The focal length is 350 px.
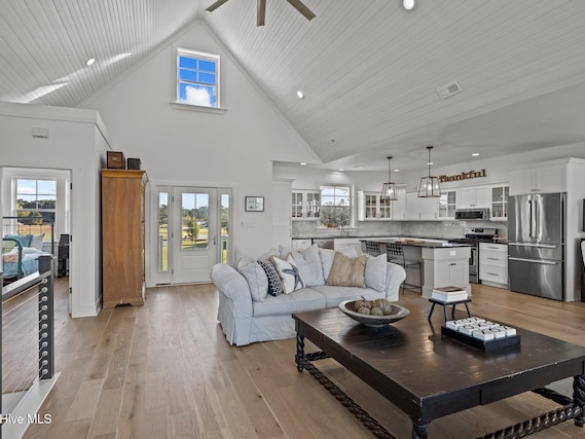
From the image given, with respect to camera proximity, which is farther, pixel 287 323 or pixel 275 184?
pixel 275 184

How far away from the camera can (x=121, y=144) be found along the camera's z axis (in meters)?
6.38

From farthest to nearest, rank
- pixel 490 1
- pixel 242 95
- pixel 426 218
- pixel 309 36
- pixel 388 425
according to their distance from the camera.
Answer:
pixel 426 218, pixel 242 95, pixel 309 36, pixel 490 1, pixel 388 425

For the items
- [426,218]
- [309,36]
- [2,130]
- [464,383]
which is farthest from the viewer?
[426,218]

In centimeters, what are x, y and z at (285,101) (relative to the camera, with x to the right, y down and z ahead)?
(-15, -241, 711)

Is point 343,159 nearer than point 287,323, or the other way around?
point 287,323

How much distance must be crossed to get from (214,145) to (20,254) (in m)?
3.79

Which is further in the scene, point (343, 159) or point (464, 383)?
point (343, 159)

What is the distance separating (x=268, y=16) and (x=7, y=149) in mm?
4050

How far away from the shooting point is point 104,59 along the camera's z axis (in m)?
5.25

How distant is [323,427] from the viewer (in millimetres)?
2160

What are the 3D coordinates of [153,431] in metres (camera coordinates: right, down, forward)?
(-0.84, 1.28, 2.09)

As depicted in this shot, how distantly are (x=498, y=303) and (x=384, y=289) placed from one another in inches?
96.4

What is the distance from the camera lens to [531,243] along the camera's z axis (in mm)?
6070

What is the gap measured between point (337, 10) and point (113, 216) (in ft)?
13.5

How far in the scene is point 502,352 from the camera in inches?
84.1

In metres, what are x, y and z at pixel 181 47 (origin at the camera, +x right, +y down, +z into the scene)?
(-2.18, -3.36, 6.79)

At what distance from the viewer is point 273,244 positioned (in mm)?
7686

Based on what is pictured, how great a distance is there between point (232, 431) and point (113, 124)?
5923mm

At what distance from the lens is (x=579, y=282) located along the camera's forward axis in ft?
18.8

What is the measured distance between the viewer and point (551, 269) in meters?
5.76

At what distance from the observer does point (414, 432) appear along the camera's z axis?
66.4 inches

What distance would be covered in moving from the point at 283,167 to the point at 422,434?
730 centimetres
